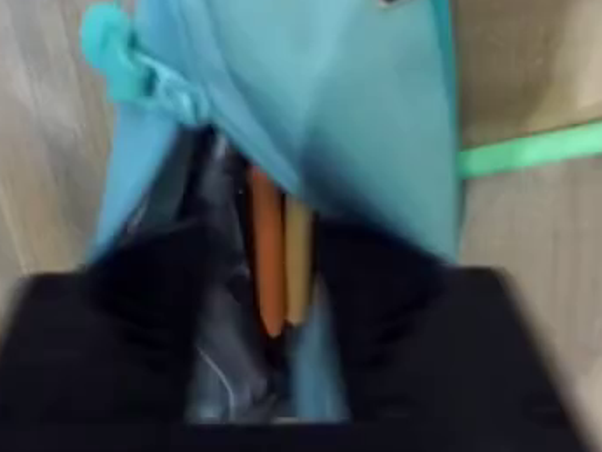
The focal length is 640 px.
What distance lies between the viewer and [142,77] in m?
0.17

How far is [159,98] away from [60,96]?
10.3 centimetres

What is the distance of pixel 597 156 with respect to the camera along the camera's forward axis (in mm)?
226

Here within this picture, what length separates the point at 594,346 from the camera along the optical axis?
0.26 metres

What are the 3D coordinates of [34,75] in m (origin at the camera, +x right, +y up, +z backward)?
(-0.109, 0.061, -0.251)

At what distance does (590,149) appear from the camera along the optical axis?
0.22m

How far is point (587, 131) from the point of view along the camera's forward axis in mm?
220

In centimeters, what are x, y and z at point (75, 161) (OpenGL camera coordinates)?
(-9.7, 2.8, -26.8)

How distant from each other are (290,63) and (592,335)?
172 mm

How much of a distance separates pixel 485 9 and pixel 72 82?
0.16 metres

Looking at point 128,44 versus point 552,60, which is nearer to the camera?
point 128,44

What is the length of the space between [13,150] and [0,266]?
66 mm

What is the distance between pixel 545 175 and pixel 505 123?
0.03 meters

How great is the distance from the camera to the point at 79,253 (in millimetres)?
292

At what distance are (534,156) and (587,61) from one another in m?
0.03

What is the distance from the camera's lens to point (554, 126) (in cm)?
22.4

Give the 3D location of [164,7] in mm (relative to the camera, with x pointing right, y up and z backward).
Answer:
(-36, 57, -163)

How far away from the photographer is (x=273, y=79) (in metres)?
0.17

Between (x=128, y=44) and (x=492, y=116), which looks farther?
(x=492, y=116)

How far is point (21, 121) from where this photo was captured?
0.26m
